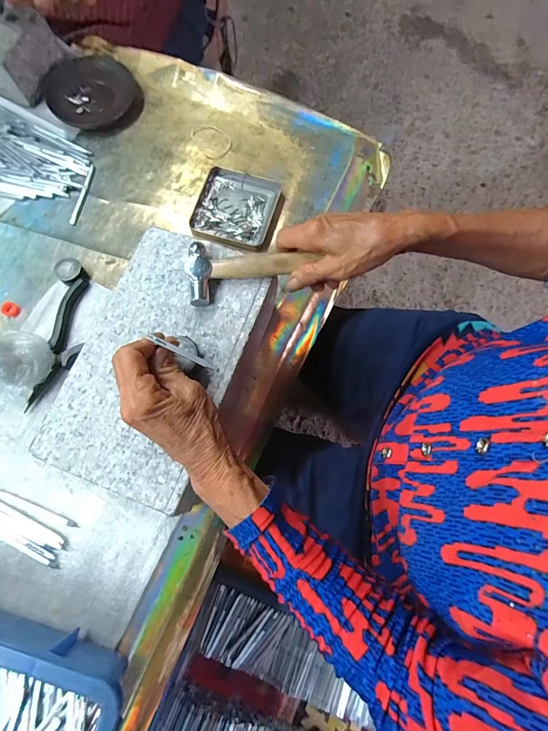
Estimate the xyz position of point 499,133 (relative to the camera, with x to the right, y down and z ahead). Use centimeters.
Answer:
(72.0, -74.1, 117.3)

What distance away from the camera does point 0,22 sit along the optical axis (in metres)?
0.485

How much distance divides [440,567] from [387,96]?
1.479 metres

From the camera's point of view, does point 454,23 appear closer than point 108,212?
No

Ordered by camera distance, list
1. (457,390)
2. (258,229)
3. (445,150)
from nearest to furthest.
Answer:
(457,390) → (258,229) → (445,150)

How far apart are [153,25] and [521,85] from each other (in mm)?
1215

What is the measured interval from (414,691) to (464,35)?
1826 millimetres

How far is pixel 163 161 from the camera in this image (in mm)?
498

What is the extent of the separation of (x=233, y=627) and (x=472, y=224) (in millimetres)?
595

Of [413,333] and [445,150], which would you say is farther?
[445,150]

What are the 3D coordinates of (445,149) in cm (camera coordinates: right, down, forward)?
(54.1, -68.0, 115.9)

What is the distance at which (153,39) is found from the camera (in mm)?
660

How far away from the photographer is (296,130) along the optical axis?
50.3 cm

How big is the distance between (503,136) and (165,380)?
1.415 metres

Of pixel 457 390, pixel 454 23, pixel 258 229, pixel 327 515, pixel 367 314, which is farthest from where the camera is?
pixel 454 23

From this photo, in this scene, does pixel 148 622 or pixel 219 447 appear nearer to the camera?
pixel 219 447

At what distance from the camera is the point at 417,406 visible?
1.143 feet

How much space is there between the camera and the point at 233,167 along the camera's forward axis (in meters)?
0.486

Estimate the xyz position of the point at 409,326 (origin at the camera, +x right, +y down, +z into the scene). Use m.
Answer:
(0.183, -0.052, 0.495)

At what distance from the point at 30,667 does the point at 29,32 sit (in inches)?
28.62

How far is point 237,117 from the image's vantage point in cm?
51.3

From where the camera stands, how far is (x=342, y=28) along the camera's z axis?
1.362 meters

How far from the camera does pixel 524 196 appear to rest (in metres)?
1.102
